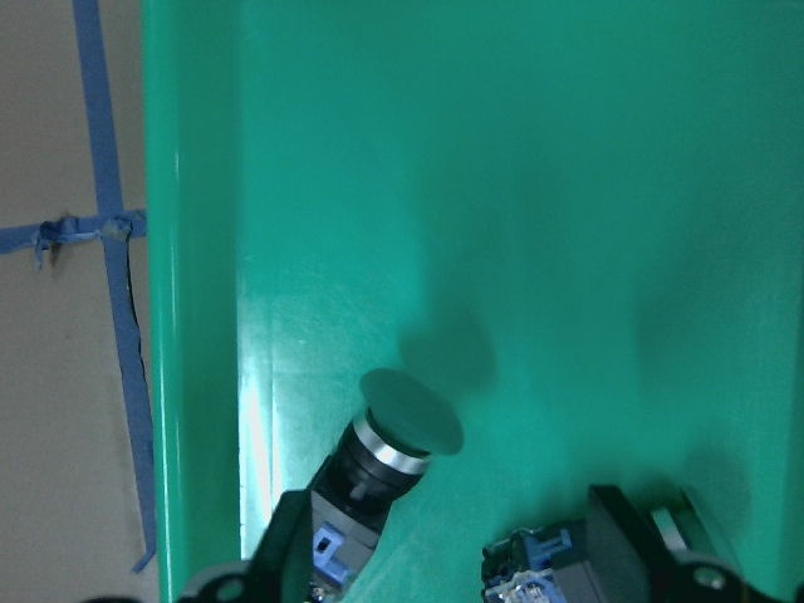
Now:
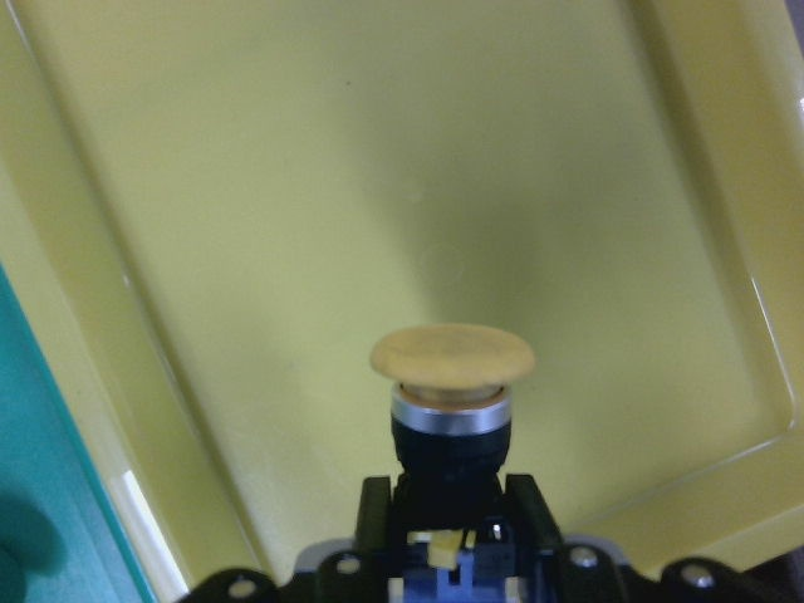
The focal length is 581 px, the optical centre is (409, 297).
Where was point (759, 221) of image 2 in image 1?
out of view
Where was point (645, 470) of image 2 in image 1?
out of view
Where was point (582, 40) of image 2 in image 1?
out of view
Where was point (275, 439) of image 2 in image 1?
out of view
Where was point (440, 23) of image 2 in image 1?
out of view
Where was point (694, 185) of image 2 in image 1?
out of view
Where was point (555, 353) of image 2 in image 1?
out of view
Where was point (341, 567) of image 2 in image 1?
on the gripper
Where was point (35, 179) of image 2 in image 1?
out of view
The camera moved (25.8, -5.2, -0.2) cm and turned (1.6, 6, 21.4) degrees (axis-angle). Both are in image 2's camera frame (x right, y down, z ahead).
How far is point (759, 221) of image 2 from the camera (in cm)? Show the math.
Same point in image 1: out of view, so can't triangulate
Depth ≈ 21.1 cm
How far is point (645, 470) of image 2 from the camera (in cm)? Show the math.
Same point in image 1: out of view, so can't triangulate
Depth ≈ 22.7 cm
